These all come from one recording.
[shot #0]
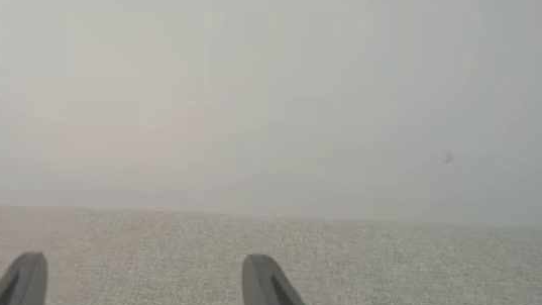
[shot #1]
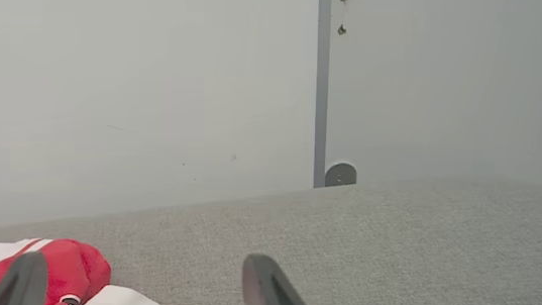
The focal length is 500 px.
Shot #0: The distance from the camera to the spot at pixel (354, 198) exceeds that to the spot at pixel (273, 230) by 217mm.
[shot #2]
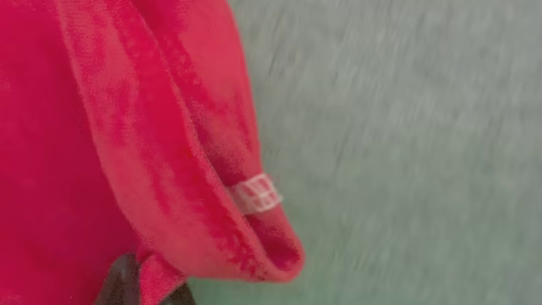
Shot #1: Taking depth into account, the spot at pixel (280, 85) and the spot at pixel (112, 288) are 407mm apart.
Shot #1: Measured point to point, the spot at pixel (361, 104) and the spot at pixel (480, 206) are 279mm apart.
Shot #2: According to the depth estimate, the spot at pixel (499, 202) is 141mm from the camera.
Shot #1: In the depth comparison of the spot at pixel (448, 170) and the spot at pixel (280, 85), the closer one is the spot at pixel (280, 85).
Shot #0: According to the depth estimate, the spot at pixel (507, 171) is 533mm from the camera.
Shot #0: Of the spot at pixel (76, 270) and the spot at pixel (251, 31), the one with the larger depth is the spot at pixel (251, 31).
